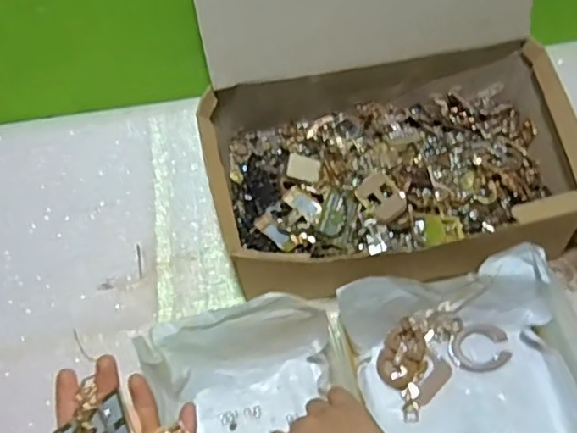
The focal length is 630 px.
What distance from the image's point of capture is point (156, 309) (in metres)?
0.617

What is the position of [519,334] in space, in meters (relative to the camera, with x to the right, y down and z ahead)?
(0.211, 0.107, 0.567)

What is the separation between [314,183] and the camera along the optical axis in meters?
0.602

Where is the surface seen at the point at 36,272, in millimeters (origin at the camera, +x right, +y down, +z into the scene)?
(-250, 55, 646)

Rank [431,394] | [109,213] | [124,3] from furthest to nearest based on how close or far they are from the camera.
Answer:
[109,213]
[124,3]
[431,394]

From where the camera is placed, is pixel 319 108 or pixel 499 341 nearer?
pixel 499 341

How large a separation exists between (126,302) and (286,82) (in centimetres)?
26.7

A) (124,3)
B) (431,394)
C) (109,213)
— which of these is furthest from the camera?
(109,213)

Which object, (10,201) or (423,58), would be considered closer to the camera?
(423,58)

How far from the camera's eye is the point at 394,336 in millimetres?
565

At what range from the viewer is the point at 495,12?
586mm

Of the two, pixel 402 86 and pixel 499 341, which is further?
pixel 402 86

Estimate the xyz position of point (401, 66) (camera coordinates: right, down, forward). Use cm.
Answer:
(11.4, -15.1, 62.6)

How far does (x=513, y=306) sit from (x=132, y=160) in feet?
1.388

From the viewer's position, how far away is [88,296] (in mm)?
629

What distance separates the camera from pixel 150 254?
650mm

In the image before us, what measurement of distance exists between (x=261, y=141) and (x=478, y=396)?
33.6 cm

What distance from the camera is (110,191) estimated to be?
2.249 ft

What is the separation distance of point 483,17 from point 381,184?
7.31 inches

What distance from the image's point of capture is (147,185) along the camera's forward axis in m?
0.685

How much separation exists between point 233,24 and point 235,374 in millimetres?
318

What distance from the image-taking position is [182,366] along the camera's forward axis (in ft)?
1.787

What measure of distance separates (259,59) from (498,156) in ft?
0.829
